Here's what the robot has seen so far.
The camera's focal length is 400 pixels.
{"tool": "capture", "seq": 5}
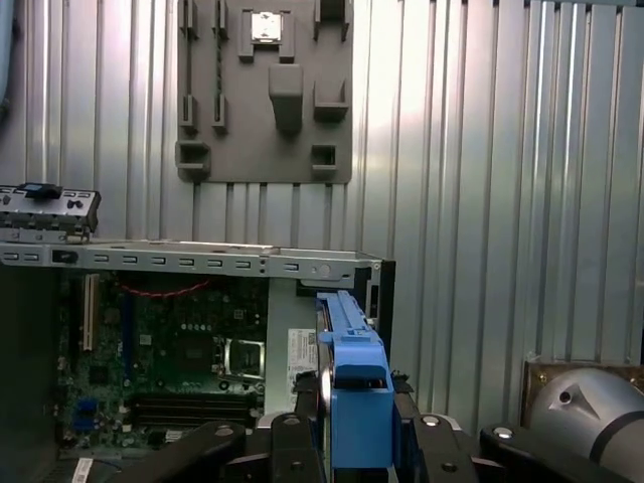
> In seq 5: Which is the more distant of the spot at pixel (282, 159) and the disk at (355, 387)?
The spot at pixel (282, 159).
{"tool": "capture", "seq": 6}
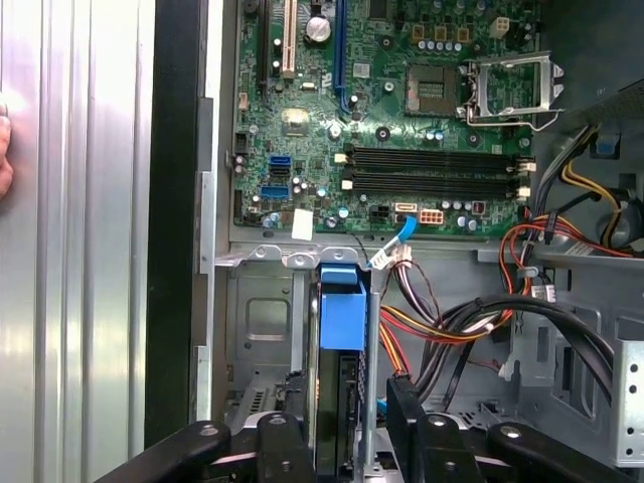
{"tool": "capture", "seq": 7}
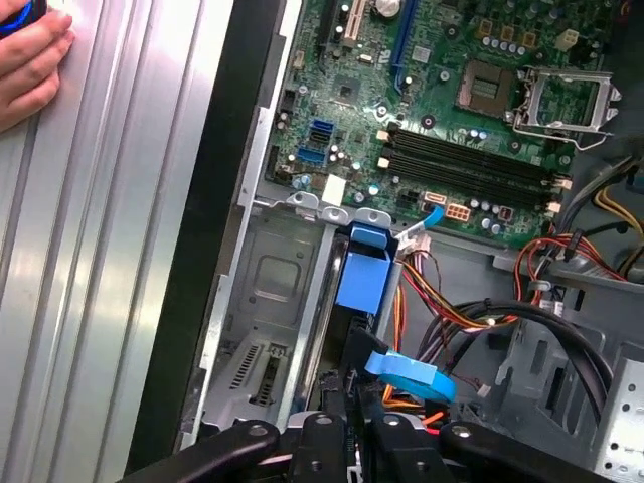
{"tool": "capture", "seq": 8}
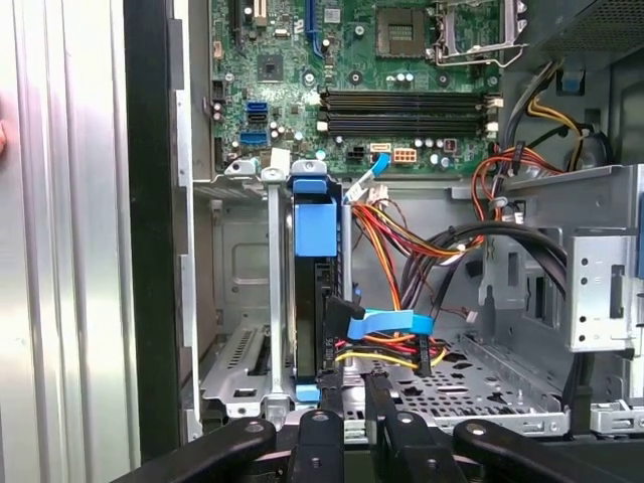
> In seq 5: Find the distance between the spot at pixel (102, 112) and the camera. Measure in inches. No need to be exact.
18 inches.
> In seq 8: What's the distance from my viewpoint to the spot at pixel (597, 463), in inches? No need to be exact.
8 inches.
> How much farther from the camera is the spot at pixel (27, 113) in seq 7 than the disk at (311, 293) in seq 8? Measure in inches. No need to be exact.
5 inches.
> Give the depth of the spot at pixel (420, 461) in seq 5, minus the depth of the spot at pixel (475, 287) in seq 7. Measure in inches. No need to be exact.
-10 inches.
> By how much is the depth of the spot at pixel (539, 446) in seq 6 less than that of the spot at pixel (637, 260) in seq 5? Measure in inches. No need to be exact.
16 inches.
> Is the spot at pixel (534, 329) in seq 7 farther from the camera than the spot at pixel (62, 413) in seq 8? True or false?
False.
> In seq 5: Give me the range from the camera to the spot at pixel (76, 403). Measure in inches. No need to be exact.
18 inches.
